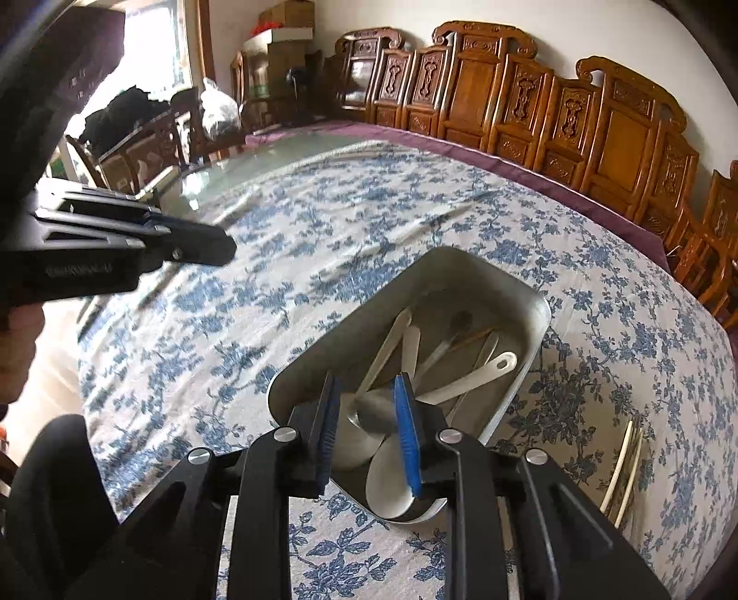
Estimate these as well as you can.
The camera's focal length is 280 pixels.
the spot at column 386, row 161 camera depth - 55.3 centimeters
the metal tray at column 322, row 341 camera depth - 18.3 centimeters
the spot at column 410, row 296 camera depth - 25.6 centimeters
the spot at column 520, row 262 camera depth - 32.0 centimeters
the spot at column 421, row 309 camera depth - 26.5 centimeters
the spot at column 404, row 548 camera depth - 13.4 centimeters
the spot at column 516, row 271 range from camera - 31.0 centimeters
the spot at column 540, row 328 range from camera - 19.9 centimeters
